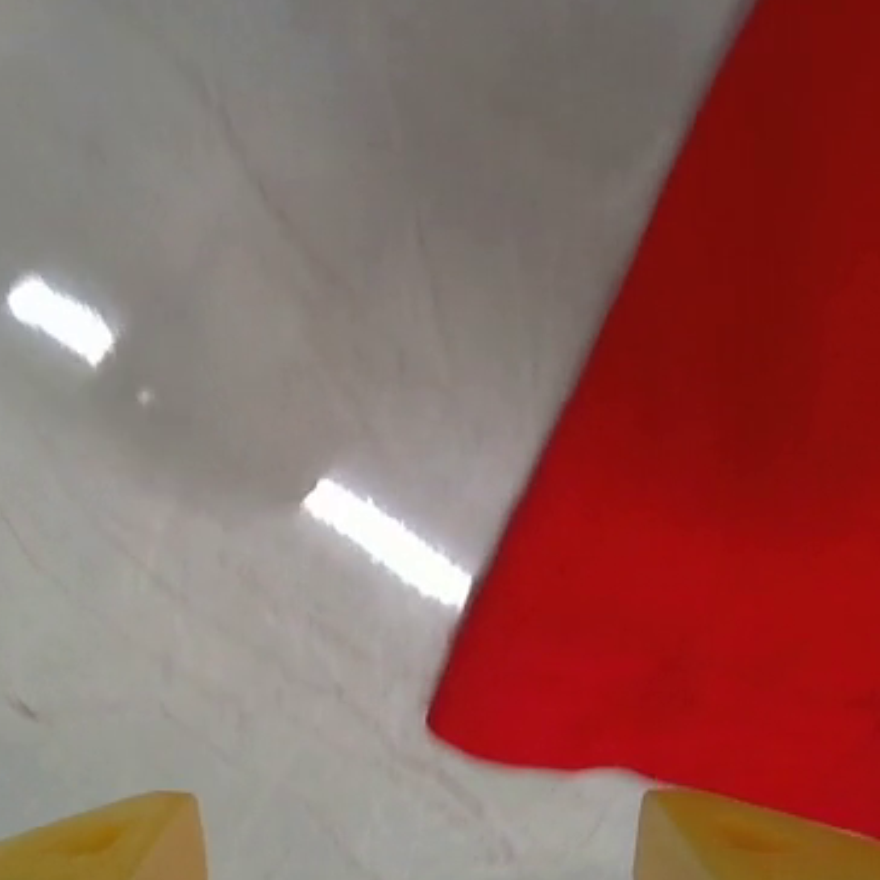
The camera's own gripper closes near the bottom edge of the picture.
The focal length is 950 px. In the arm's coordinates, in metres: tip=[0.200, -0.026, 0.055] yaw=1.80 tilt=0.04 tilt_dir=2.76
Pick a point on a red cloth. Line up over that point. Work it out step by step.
Red cloth: pixel (847, 562)
Spot straight below the gripper: (409, 622)
Gap right in the picture ≈ 0.057 m
Gap up in the picture ≈ 0.010 m
Picture right, in the arm's axes = (cos(yaw), sin(yaw)) = (cos(1.80), sin(1.80)) = (-0.227, 0.974)
Picture up, in the arm's axes = (-sin(yaw), cos(yaw)) = (-0.974, -0.227)
Move = gap right × picture right + gap up × picture up = 0.057 × (-0.227, 0.974) + 0.010 × (-0.974, -0.227) = (-0.023, 0.053) m
New position = tip + move = (0.200, -0.026) + (-0.023, 0.053) = (0.177, 0.027) m
Distance to move = √((-0.023)² + 0.053²) = 0.058 m
Lined up to begin with (within 0.02 m)? 0.058 ≥ 0.02, so no
